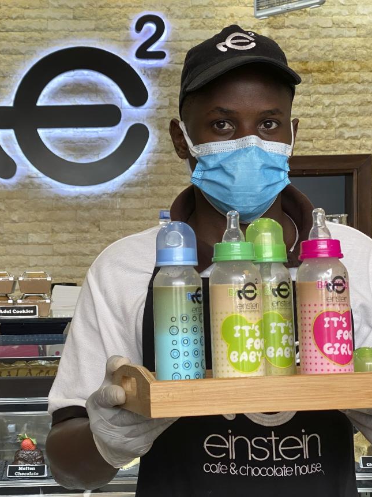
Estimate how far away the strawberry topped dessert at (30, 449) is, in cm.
231.4
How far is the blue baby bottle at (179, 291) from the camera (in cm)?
96.1
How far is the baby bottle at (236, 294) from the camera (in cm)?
94.5
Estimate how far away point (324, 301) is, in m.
0.96
